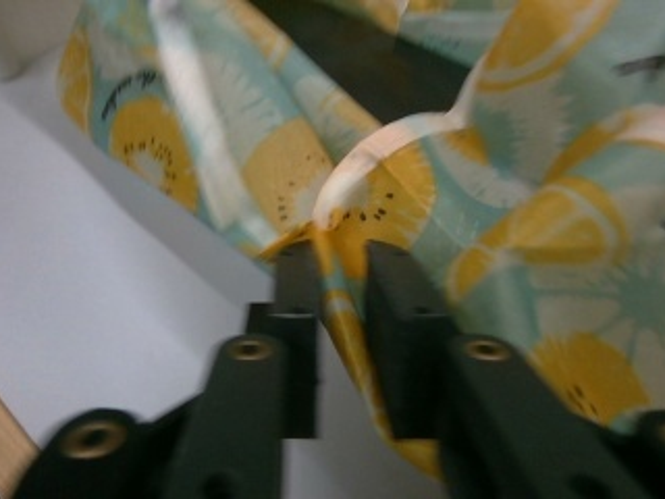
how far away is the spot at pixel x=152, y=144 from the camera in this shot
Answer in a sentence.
Its depth is about 157 mm.
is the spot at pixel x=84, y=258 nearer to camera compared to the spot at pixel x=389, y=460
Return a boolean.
False
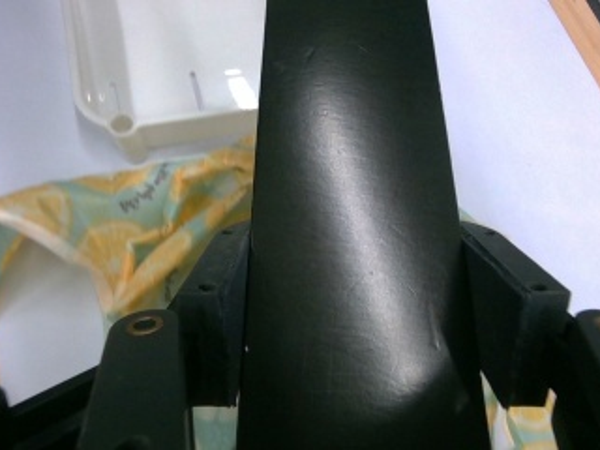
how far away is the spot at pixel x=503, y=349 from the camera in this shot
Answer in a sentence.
Its depth is about 74 mm.
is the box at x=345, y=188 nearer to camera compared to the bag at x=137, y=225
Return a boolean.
True
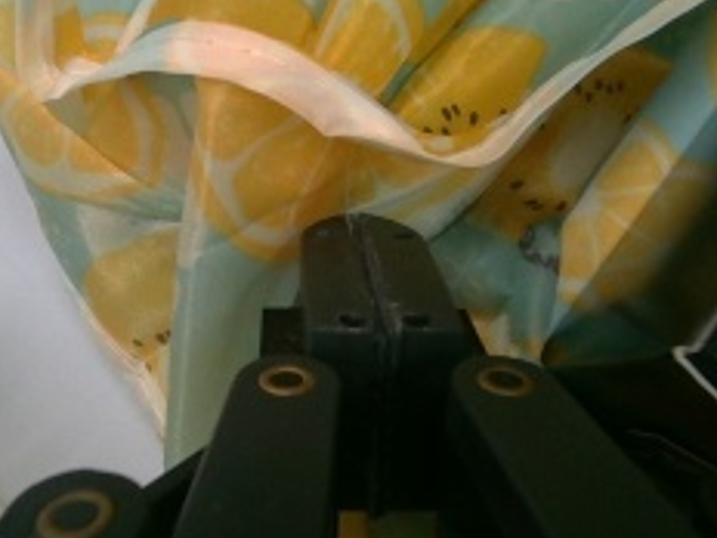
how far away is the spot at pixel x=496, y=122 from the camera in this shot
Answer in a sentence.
Its depth is about 88 mm.
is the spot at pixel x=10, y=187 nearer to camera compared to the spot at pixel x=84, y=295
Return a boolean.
False
